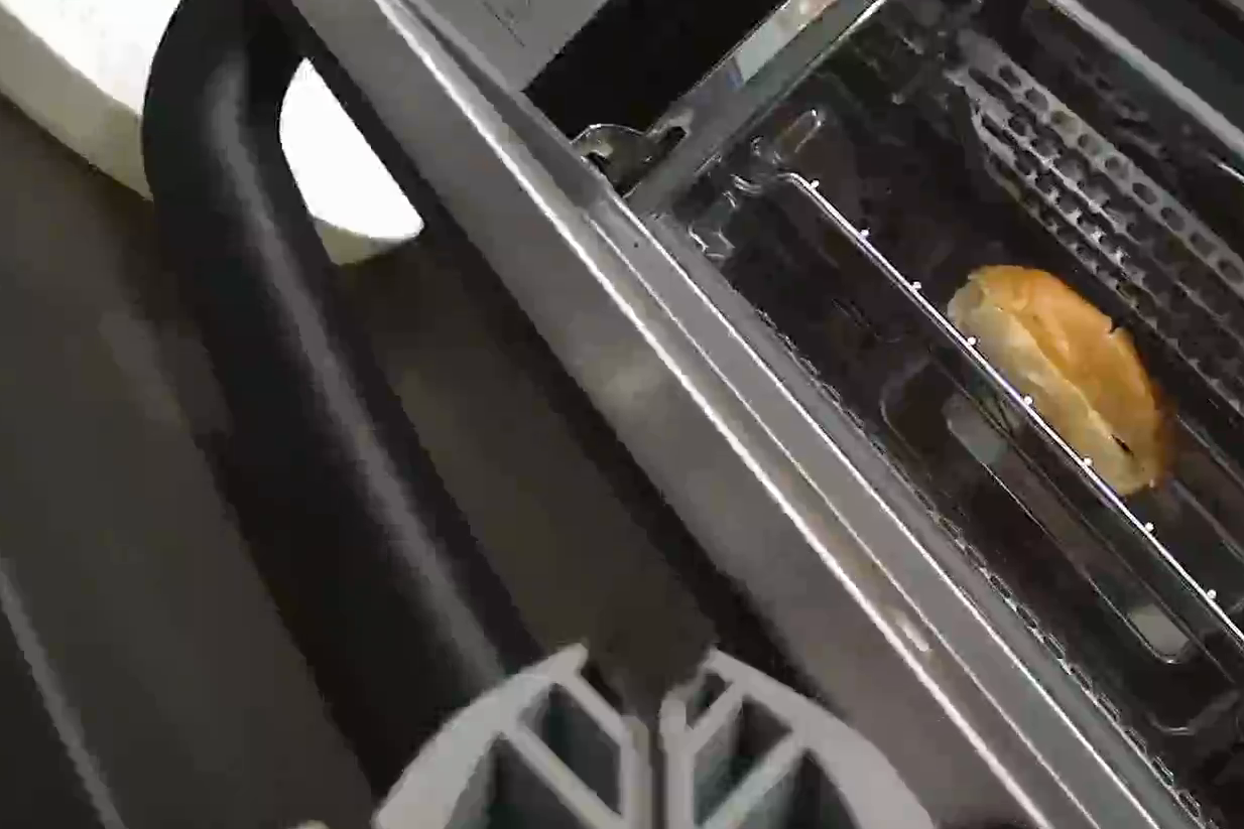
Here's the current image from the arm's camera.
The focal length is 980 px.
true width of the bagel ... 0.039 m.
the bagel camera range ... 0.323 m.
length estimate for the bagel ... 0.097 m.
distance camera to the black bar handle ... 0.167 m.
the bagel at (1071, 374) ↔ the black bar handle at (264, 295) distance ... 0.261 m.
